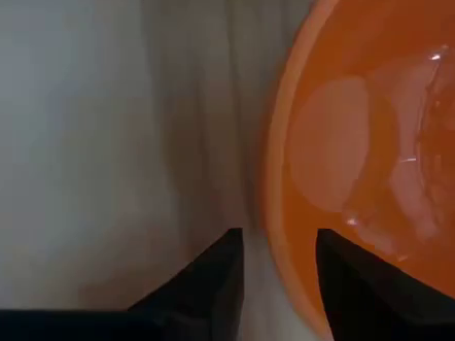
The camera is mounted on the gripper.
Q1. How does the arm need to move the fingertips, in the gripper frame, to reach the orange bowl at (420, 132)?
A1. Right by 10.8 centimetres / up by 1.0 centimetres / forward by 12.6 centimetres.

